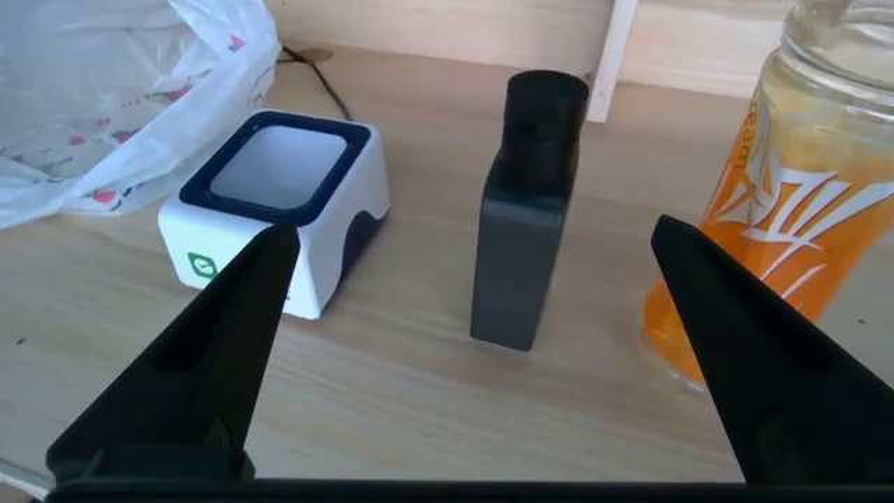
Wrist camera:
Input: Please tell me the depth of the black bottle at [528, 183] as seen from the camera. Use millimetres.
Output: 179 millimetres
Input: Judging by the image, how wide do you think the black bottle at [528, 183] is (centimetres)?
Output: 3.3 centimetres
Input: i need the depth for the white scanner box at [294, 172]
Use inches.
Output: 10.5 inches
